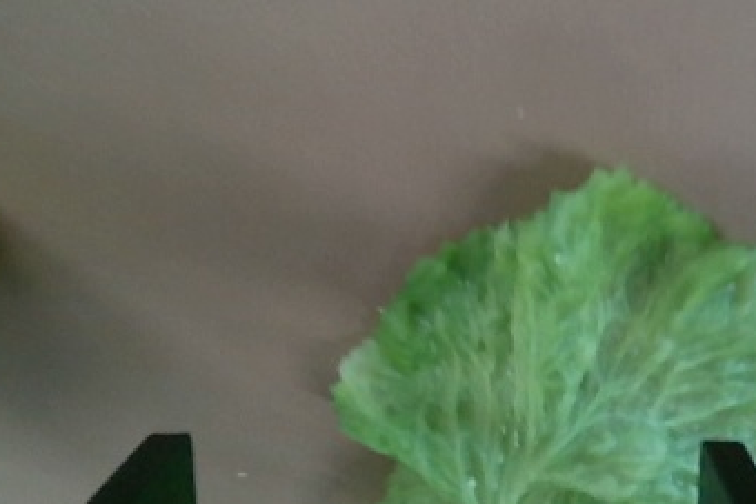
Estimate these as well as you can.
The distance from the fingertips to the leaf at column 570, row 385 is 5.7 centimeters.
